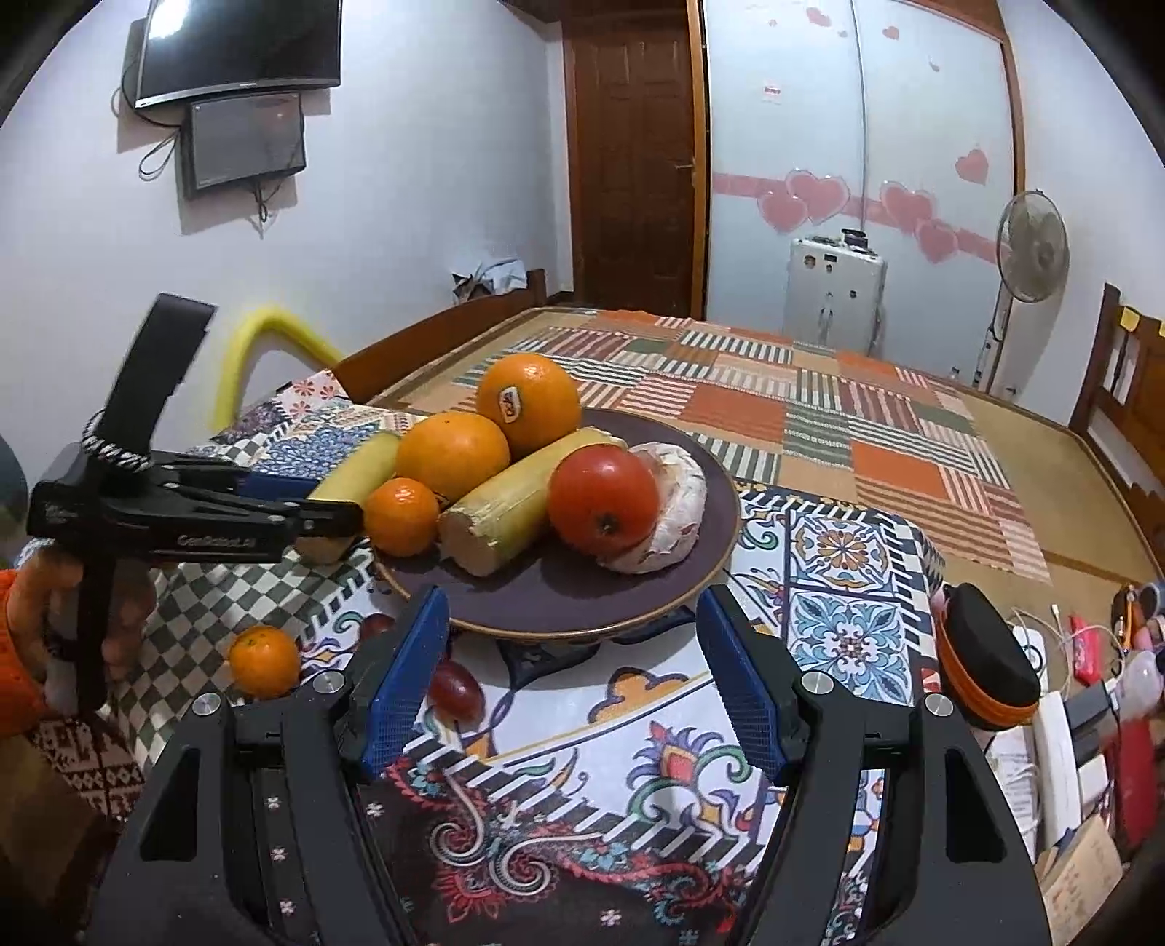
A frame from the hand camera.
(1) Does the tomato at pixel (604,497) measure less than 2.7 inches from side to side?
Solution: Yes
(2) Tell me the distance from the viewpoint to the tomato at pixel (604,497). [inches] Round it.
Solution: 7 inches
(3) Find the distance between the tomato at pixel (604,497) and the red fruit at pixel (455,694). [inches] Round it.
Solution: 4 inches
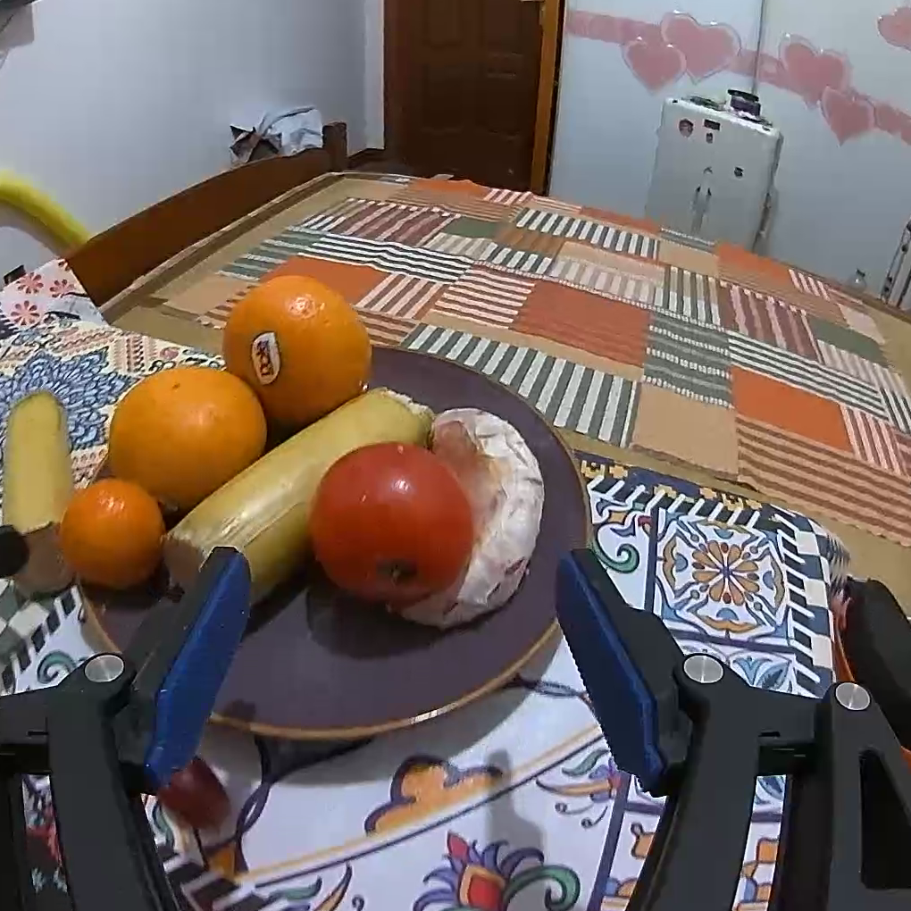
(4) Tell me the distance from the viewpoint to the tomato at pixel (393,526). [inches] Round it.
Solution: 6 inches
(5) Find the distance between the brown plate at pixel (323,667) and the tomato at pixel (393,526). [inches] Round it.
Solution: 2 inches
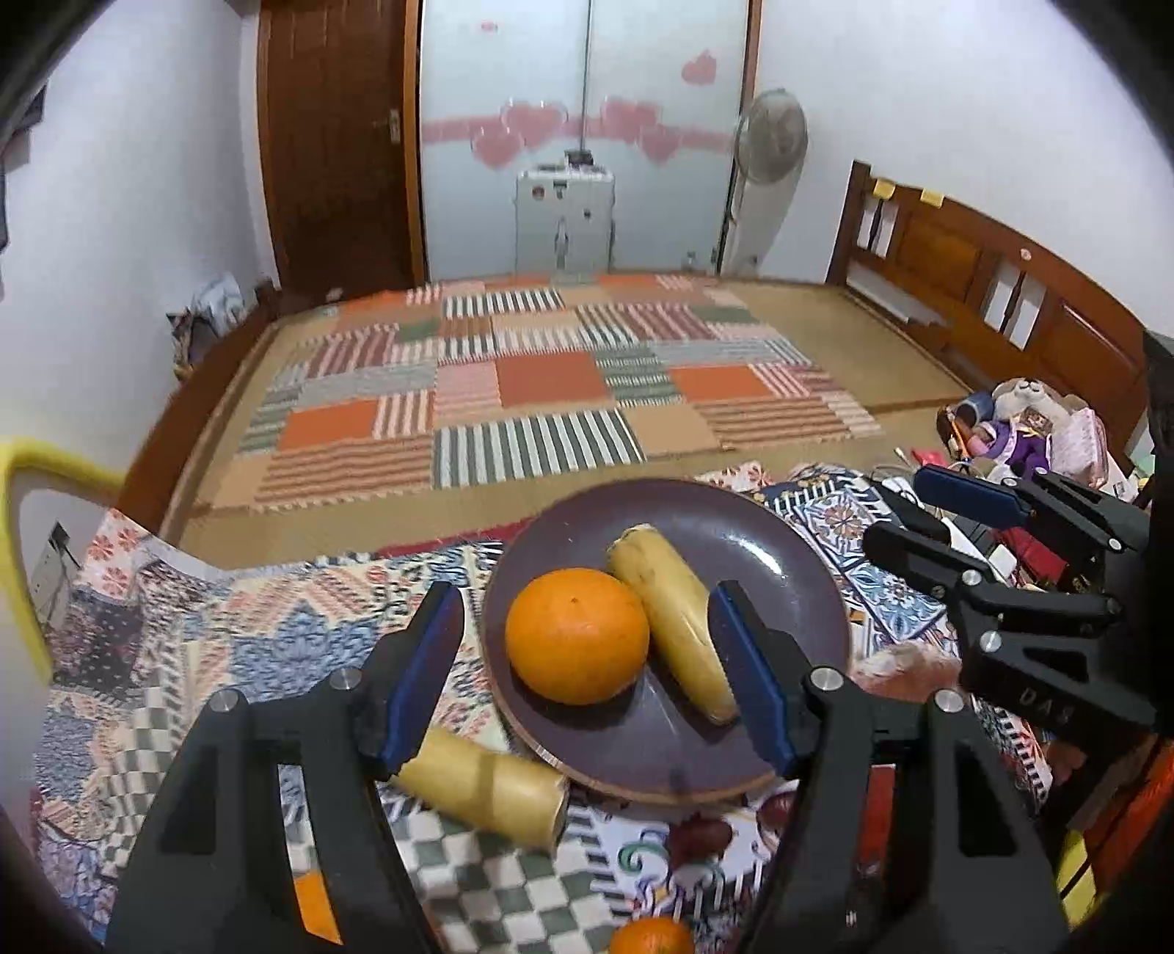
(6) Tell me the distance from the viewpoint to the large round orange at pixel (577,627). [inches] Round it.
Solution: 7 inches
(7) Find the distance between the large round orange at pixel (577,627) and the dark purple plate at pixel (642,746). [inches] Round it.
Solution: 3 inches
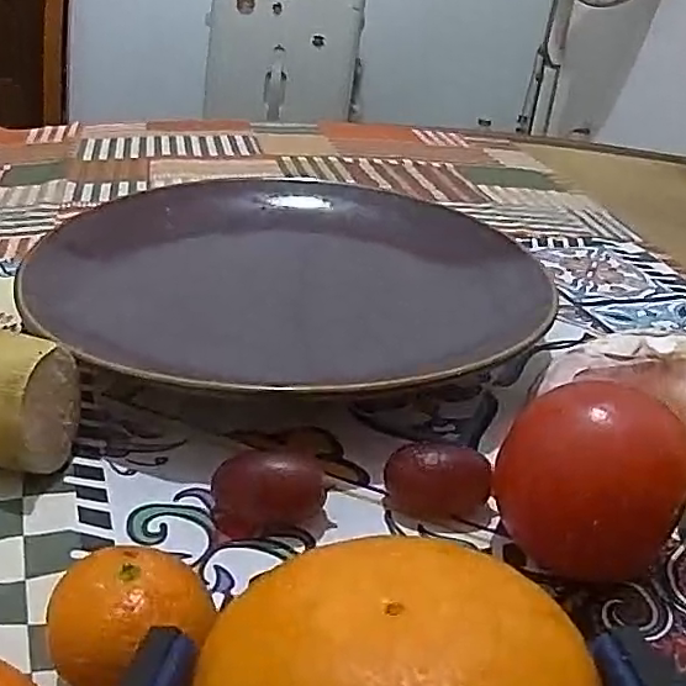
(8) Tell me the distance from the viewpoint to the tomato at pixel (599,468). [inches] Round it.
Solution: 6 inches
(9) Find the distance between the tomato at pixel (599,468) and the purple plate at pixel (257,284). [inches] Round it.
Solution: 7 inches
